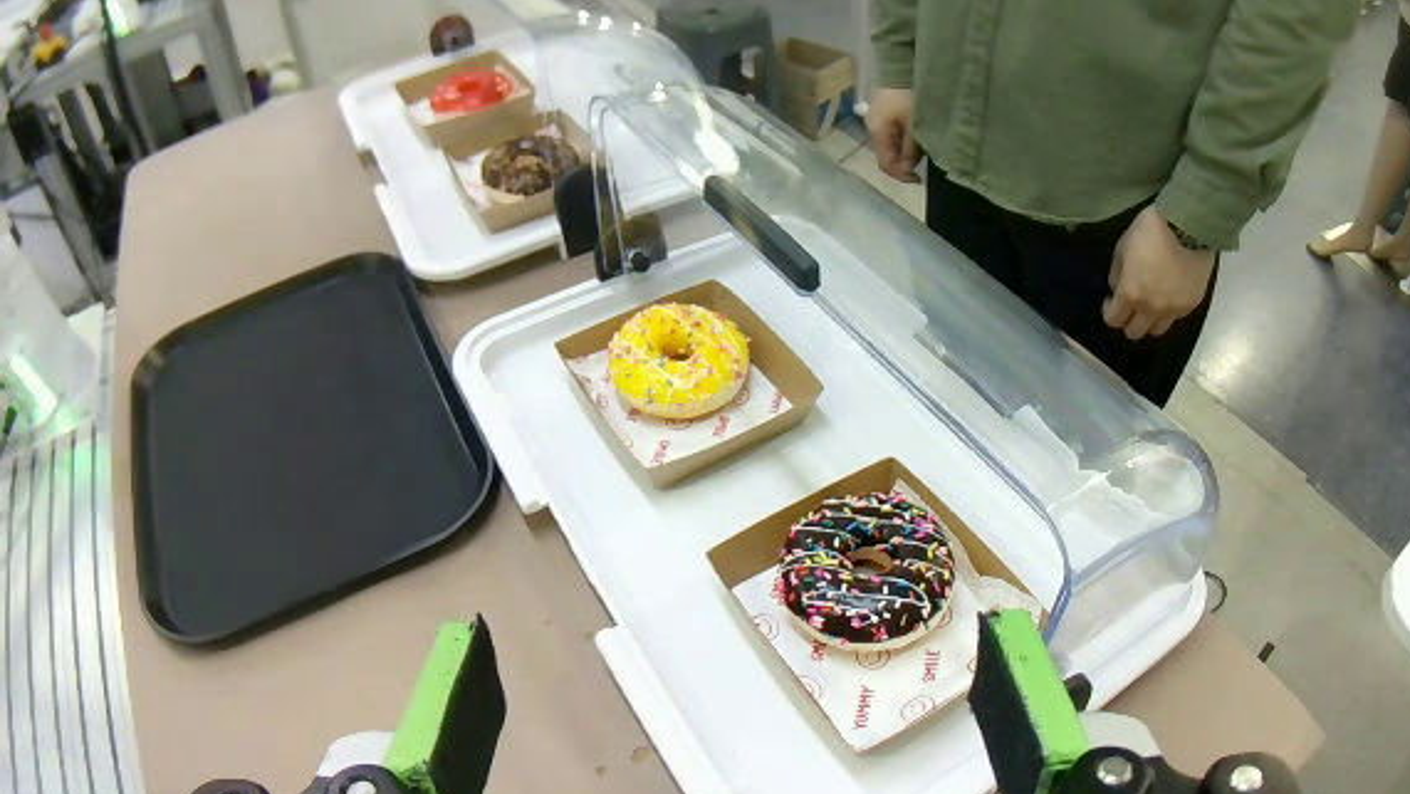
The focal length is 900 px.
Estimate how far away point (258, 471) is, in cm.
55.5
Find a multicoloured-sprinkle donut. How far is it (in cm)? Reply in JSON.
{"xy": [867, 580], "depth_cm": 44.9}
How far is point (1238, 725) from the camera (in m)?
0.414
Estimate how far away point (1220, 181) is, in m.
0.562
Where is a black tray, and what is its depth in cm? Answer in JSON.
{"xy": [310, 451], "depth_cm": 56.7}
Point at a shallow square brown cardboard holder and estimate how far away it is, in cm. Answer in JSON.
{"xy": [777, 359], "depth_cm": 59.5}
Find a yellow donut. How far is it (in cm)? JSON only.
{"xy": [679, 357], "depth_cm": 59.5}
